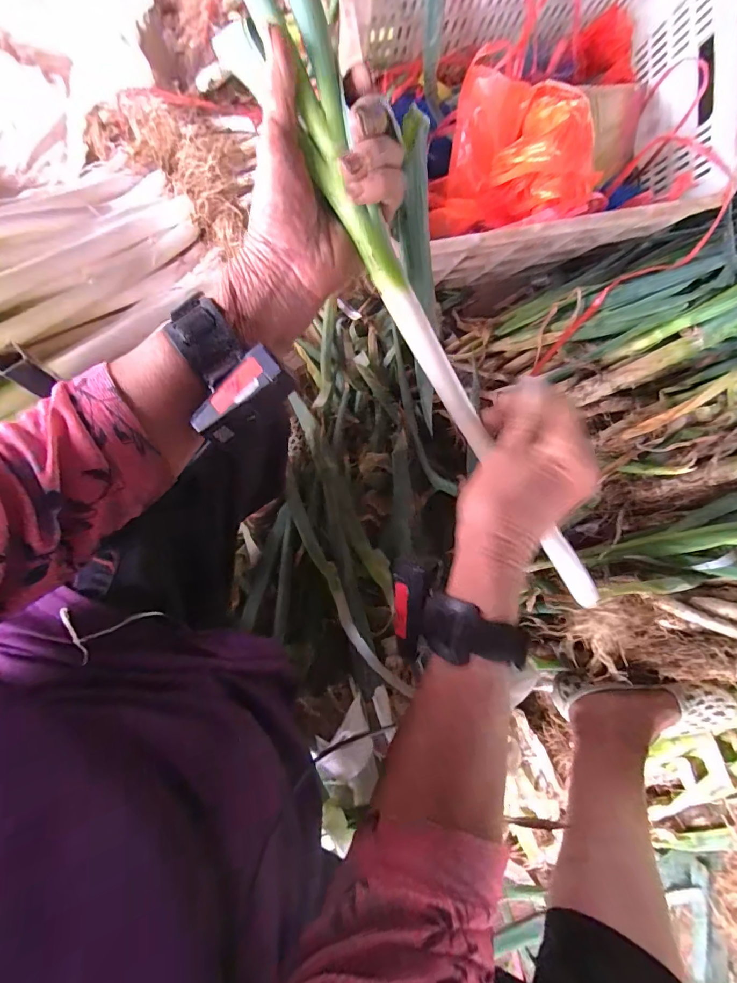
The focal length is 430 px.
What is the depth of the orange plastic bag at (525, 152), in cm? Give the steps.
Opposite edges: (475, 64), (475, 233)
Real size: about 23.8 cm
Size in the image = 233 - 64 = 169 px
Distance = focal length * real size / size in the image = 430 * 23.8 / 169 = 60.6 cm
